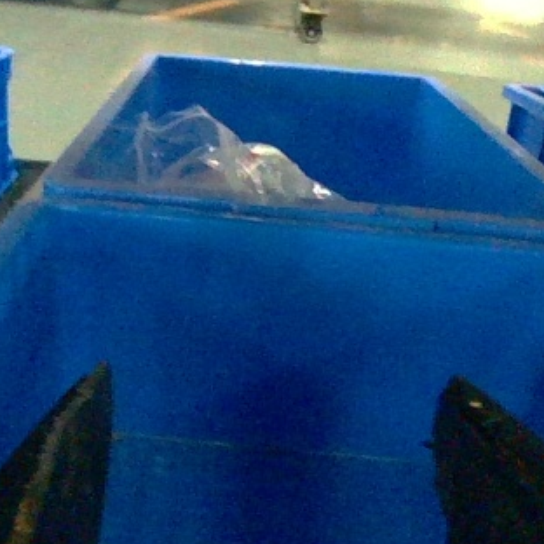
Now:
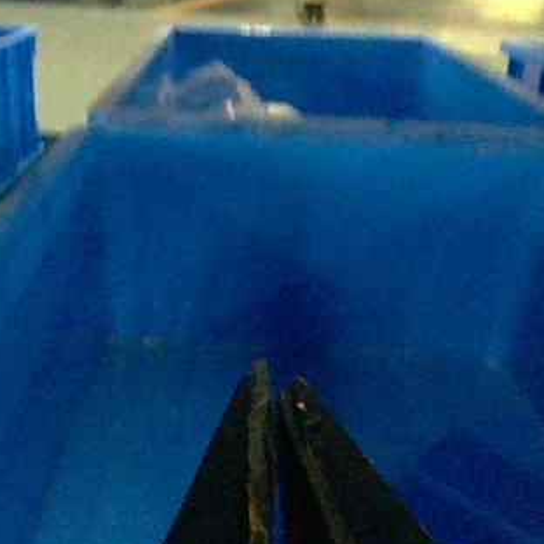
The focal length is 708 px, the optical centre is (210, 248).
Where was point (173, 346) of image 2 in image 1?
[133, 440]
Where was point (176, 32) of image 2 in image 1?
[160, 61]
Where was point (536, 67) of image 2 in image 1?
[540, 119]
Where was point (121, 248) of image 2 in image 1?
[77, 333]
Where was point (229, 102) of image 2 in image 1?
[210, 149]
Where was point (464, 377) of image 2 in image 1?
hidden
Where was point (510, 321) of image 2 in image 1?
hidden
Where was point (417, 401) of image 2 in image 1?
[401, 524]
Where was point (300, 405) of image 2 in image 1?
on the gripper
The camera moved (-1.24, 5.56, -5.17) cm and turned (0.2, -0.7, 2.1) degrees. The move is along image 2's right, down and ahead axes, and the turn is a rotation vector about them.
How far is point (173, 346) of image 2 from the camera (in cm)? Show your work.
Match in image 1: (133, 440)
Lens distortion: small
Without the rotation = (133, 440) rotated by (-0.2, 0.7, -2.1) degrees = (149, 445)
Parallax in y = 445 - 346 = 99 px
Pixels from centre = 445 - 248 = 197 px
Depth = (focal length * move down - pixels from centre * move ahead) / parallax = (708 * 5.56 - 197 * (-5.17)) / 99 = (3936.48 - (-1018.49)) / 99 = 4954.97 / 99 = 50.1 cm
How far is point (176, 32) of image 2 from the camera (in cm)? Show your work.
Match in image 1: (160, 61)
Lens distortion: small
Without the rotation = (160, 61) rotated by (-0.2, 0.7, -2.1) degrees = (162, 66)
Parallax in y = 66 - 32 = 34 px
Pixels from centre = 66 - 248 = -182 px
Depth = (focal length * move down - pixels from centre * move ahead) / parallax = (708 * 5.56 - (-182) * (-5.17)) / 34 = (3936.48 - 940.94) / 34 = 2995.54 / 34 = 88.1 cm
